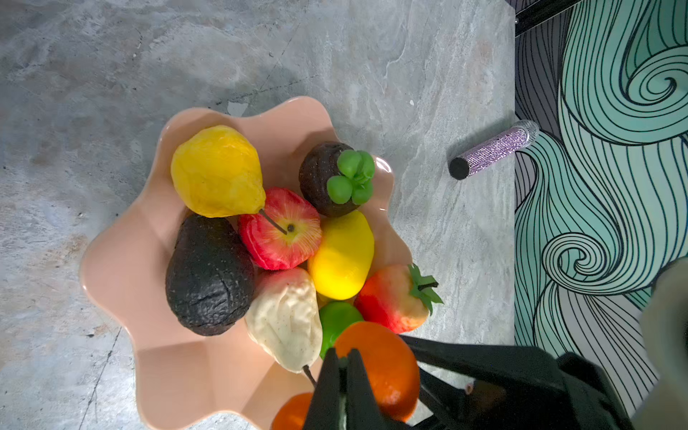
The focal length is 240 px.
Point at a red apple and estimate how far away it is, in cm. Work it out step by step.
Location: (280, 251)
Endpoints: (252, 258), (309, 203)
Apparent size = sqrt((309 - 252)^2 + (258 - 203)^2) = 79 px
True size: about 5.9 cm
Distance from the camera = focal length * true size / apparent size = 240 * 5.9 / 79 = 17.9 cm
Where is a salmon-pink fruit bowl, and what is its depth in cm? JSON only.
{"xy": [201, 377], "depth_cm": 18.1}
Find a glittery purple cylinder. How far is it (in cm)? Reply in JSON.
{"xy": [514, 139], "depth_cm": 42.9}
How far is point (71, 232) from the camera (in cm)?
17.5
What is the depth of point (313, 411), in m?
0.064
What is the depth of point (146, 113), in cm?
19.7
